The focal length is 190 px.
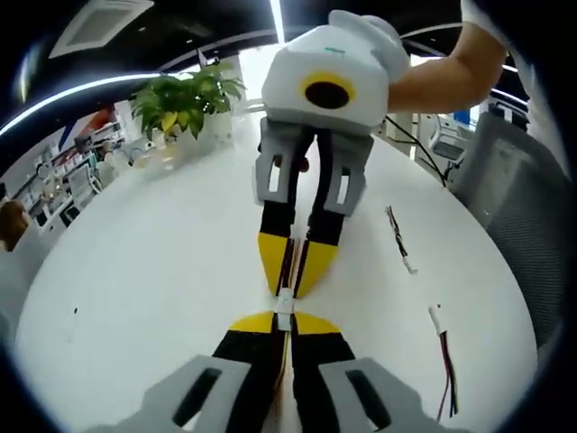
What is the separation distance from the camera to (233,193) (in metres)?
0.294

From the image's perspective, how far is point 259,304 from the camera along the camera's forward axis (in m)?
0.142

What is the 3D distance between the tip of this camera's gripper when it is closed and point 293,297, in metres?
0.019

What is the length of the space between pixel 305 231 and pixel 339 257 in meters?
0.050

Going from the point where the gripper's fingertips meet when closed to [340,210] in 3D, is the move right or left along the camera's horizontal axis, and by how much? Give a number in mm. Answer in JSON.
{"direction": "right", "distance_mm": 41}

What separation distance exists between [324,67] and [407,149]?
3507 mm

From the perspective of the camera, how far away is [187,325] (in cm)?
13.0

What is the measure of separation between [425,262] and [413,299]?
0.153 feet

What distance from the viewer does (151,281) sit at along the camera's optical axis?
0.554ft

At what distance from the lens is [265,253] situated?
0.436 ft

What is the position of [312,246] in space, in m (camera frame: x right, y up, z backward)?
(0.018, -0.016, -0.131)

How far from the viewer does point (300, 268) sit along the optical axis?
0.139 meters

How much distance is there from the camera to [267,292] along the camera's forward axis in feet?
0.497

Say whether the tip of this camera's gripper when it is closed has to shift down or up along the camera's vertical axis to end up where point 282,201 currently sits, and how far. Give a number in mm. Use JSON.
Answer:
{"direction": "up", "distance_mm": 66}

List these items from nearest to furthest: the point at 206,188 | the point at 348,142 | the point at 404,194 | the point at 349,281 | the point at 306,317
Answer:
the point at 306,317
the point at 348,142
the point at 349,281
the point at 404,194
the point at 206,188

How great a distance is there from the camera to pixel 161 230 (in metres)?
0.243

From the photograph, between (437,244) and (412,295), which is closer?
(412,295)

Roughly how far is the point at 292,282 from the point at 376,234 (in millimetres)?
103

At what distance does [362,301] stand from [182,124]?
21.70 inches

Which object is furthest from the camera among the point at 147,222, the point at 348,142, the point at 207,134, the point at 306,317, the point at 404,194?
the point at 207,134

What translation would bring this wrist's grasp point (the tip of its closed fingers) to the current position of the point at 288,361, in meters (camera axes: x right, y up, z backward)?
(0.005, -0.042, 0.020)

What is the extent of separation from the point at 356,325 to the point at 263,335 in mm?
77

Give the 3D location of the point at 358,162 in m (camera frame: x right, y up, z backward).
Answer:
(0.053, 0.045, -0.127)

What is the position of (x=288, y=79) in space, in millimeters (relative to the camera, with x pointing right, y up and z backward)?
(2, 74, -77)

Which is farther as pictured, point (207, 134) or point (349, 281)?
point (207, 134)

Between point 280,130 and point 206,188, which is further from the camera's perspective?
point 206,188

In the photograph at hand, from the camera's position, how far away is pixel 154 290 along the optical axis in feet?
0.522
